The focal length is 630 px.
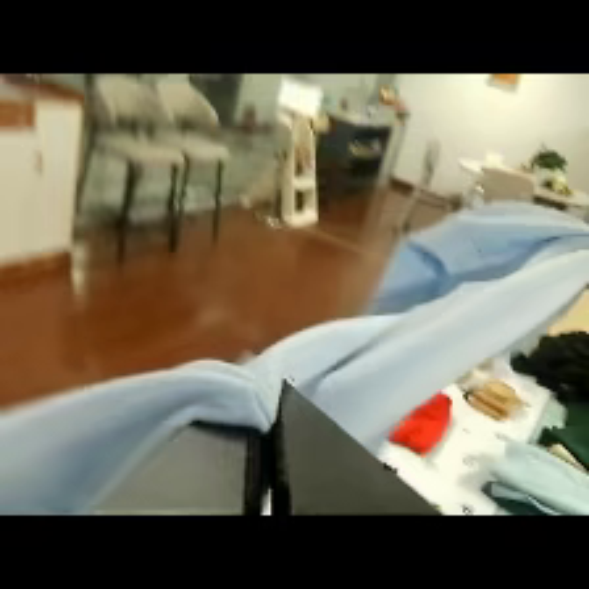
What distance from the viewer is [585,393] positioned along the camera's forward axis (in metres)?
1.699

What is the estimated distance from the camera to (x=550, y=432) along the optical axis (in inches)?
57.28

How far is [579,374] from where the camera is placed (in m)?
1.691
